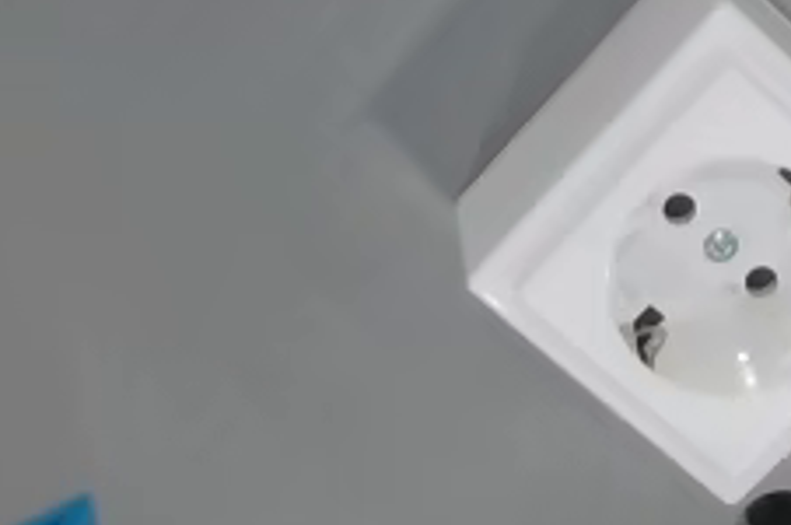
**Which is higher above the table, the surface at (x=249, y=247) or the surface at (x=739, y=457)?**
The surface at (x=739, y=457) is higher.

